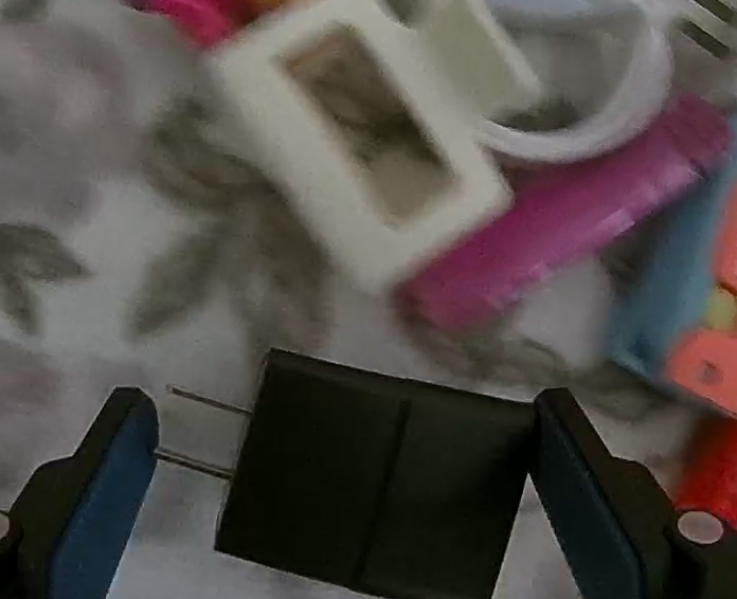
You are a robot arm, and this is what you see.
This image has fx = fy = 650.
The distance between the lens and the point at (625, 175) is 5.0 inches.
The z-distance from the camera to the point at (119, 262) is 5.1 inches.
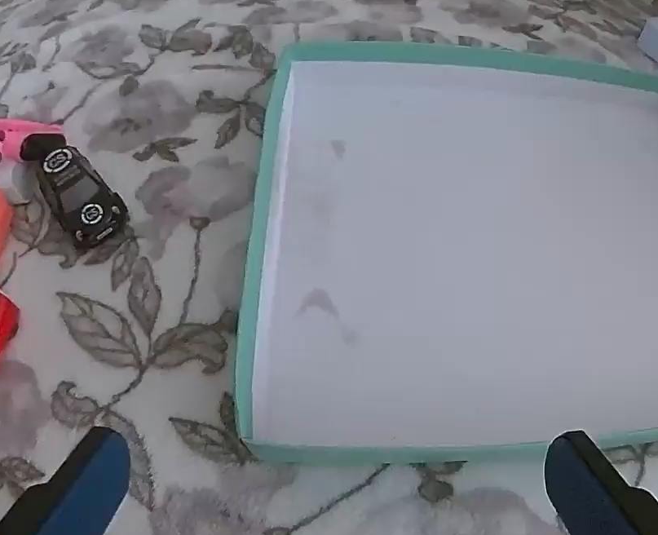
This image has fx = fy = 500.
The distance between the lens and the point at (355, 164) is 10.2 inches.
The z-distance from the camera to the point at (148, 453) is 7.2 inches.
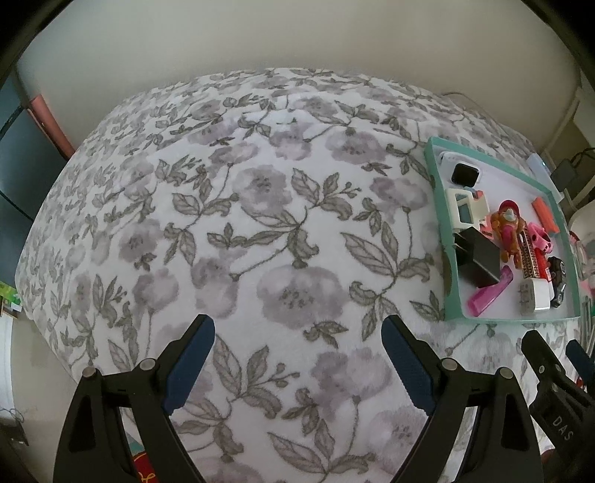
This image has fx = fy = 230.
The distance between the lens and the point at (250, 138) is 11.1 inches.
The z-distance from the camera to the point at (180, 161) is 10.9 inches.
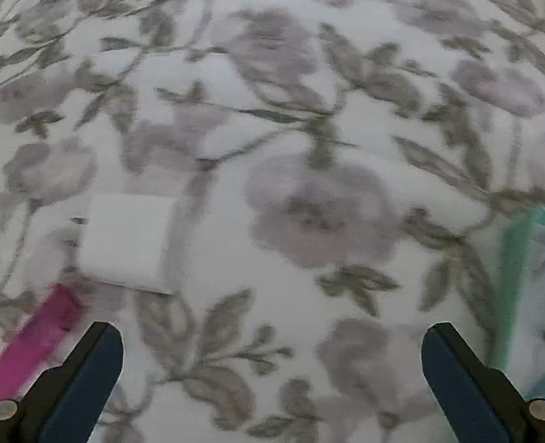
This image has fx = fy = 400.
The distance between the lens and the point at (438, 340) is 4.0 inches.
The z-distance from the camera to the point at (289, 92) is 8.6 inches.
